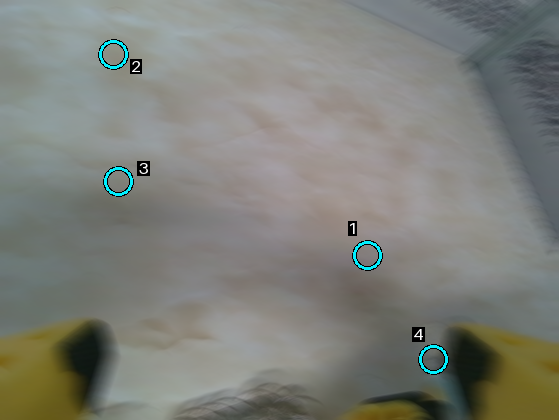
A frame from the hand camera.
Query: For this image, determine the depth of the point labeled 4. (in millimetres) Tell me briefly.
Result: Looks like 163 millimetres.
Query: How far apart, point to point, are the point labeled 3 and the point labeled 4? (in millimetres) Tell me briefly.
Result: Roughly 218 millimetres in a straight line.
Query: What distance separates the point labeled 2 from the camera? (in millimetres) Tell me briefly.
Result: 275 millimetres from the camera.
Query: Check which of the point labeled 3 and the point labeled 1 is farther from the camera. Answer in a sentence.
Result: The point labeled 1 is the farther one.
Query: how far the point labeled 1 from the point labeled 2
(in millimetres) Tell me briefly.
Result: Close to 279 millimetres.
